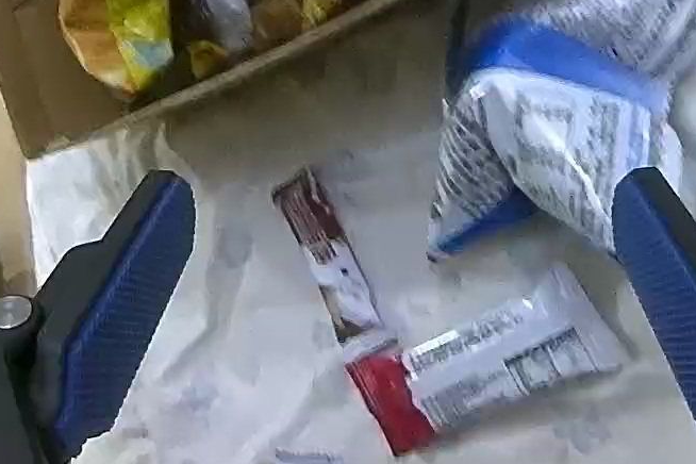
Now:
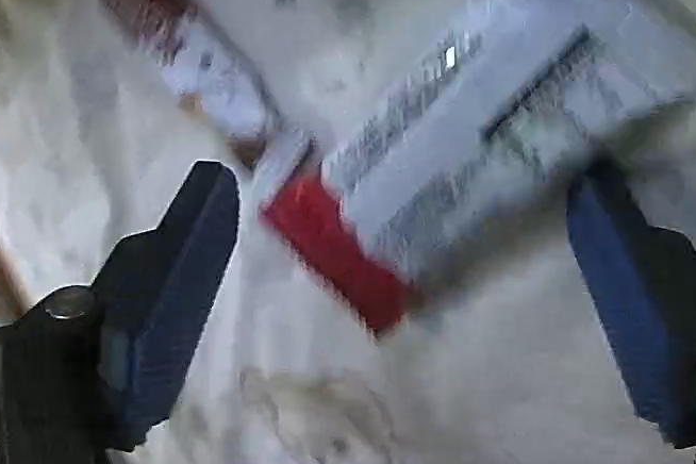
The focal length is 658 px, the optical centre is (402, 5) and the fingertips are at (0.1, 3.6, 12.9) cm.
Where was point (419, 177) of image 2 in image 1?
[462, 374]
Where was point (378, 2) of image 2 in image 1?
[467, 280]
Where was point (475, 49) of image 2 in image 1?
[516, 320]
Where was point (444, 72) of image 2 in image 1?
[496, 326]
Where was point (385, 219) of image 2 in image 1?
[433, 392]
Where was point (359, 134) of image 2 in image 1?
[434, 344]
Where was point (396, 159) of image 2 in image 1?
[452, 362]
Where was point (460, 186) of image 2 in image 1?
[483, 384]
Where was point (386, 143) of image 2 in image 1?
[449, 352]
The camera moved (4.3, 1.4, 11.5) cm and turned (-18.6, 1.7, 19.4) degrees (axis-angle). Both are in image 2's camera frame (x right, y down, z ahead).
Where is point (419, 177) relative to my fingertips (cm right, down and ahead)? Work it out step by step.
Same point in image 1: (462, 374)
Lens distortion: too large to triangulate
Depth by eye ≈ 12.4 cm
Right of the camera = (x - centre x) * depth / focal length = (419 - 402) * 12.4 / 658 = 0.3 cm
Down from the camera = (y - centre y) * depth / focal length = (177 - 5) * 12.4 / 658 = 3.2 cm
From the fingertips = (right, down, depth) - fingertips = (0.3, 3.2, 12.4) - (0.1, 3.6, 12.9) = (0.2, -0.4, -0.5) cm
Between the fingers? yes
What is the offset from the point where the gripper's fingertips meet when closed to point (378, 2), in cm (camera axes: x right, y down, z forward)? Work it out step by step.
Same point in image 1: (467, 280)
Lens distortion: too large to triangulate
Depth by eye ≈ 14.0 cm
Right of the camera = (x - centre x) * depth / focal length = (378 - 402) * 14.0 / 658 = -0.5 cm
Down from the camera = (y - centre y) * depth / focal length = (2 - 5) * 14.0 / 658 = -0.1 cm
From the fingertips = (right, down, depth) - fingertips = (-0.5, -0.1, 14.0) - (0.1, 3.6, 12.9) = (-0.6, -3.7, 1.1) cm
Between the fingers? no
